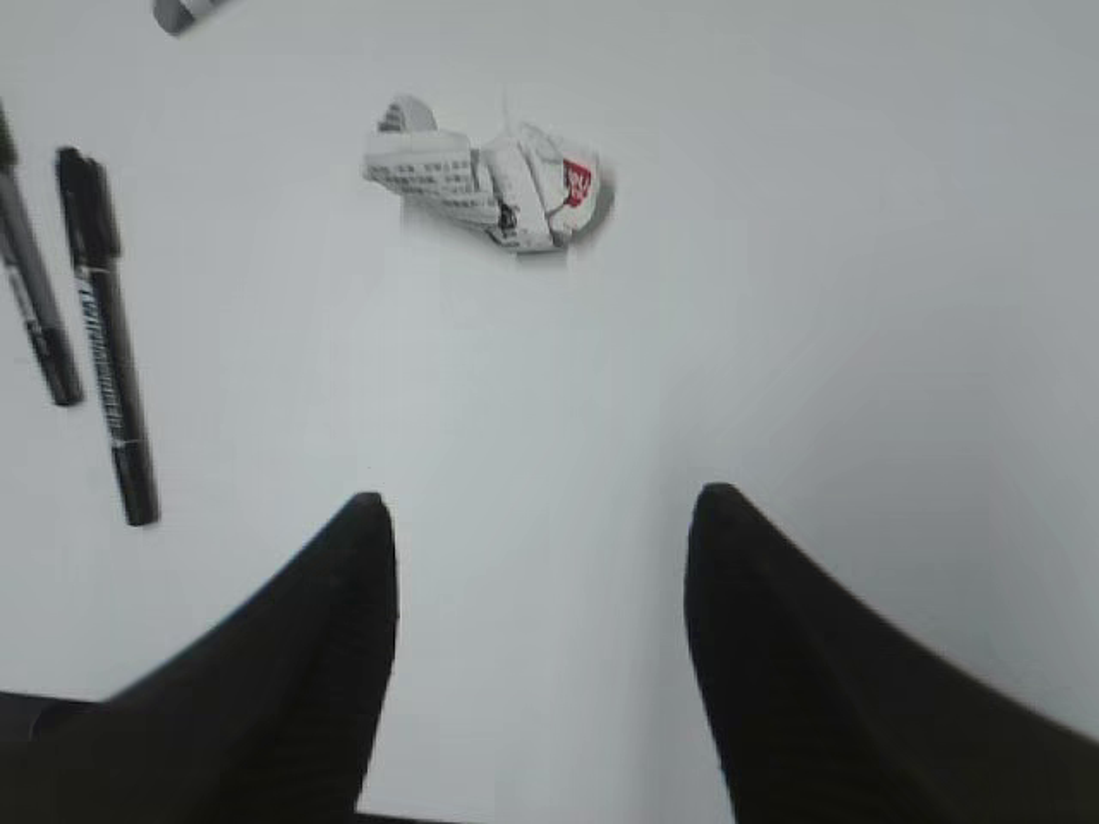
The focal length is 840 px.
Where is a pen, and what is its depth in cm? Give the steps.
Position in the image: (86, 205)
Edges: (76, 149), (145, 524)
Span in the image = √((145 - 76)² + (524 - 149)²) = 381 px
True span ≈ 13.4 cm
Distance = focal length · true span / span in the image = 840 · 13.4 / 381 = 29.5 cm
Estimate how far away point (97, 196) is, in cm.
29.8
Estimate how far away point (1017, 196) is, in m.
0.29
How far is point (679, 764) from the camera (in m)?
0.26
